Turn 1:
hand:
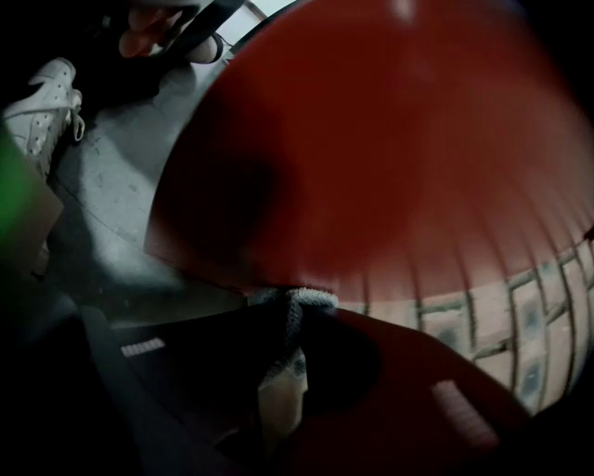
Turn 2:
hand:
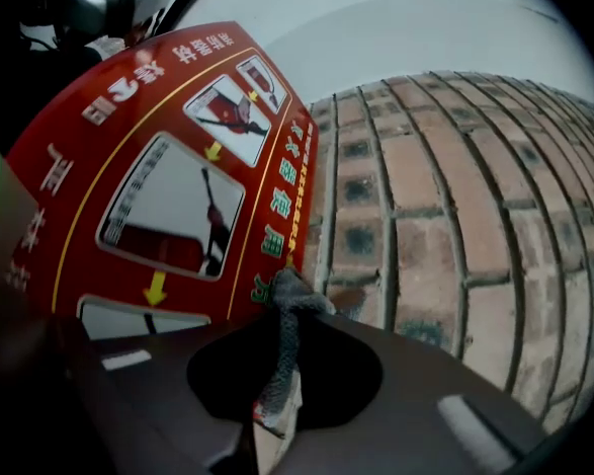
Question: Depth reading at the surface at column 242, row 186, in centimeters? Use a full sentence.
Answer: The depth of the surface at column 242, row 186 is 9.5 cm.

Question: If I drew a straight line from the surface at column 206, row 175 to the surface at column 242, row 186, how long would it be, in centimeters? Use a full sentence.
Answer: The actual distance between the surface at column 206, row 175 and the surface at column 242, row 186 is close to 2.5 cm.

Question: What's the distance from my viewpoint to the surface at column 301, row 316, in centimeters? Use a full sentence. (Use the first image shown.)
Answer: In camera coordinates, the surface at column 301, row 316 has a depth of 9.5 cm.

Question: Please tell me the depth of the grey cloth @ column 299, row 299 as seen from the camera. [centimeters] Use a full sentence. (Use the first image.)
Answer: Seen from the camera, the grey cloth @ column 299, row 299 lies at a depth of 9.5 cm.

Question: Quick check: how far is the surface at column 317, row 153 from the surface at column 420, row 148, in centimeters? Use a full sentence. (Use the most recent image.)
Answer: Going straight from the surface at column 317, row 153 to the surface at column 420, row 148 covers 14.6 cm.

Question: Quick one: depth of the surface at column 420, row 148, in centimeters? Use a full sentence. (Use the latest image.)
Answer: The depth of the surface at column 420, row 148 is 14.0 cm.

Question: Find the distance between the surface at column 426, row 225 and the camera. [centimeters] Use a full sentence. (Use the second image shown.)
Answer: The depth of the surface at column 426, row 225 is 11.5 cm.

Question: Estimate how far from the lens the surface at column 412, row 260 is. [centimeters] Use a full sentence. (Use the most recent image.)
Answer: Judging by eye, the surface at column 412, row 260 is 11.3 cm from the camera.

